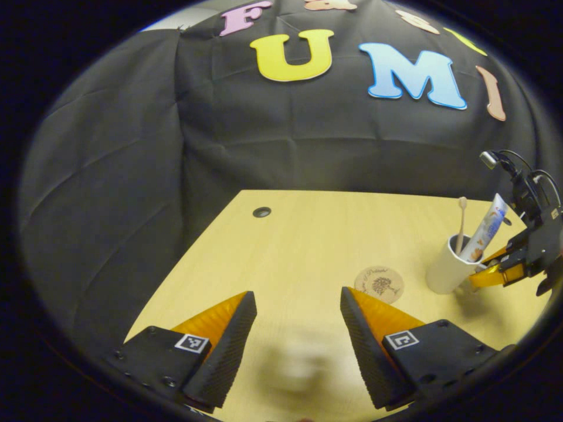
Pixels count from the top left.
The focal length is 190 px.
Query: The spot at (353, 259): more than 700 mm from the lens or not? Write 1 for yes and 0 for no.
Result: 0
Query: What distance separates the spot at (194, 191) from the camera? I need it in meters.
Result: 0.928 m.
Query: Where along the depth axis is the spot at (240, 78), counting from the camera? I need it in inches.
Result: It's 23.1 in away.
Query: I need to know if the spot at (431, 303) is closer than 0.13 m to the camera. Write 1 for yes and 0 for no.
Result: 0
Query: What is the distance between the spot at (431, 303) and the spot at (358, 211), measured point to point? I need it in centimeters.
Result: Roughly 36.9 cm in a straight line.
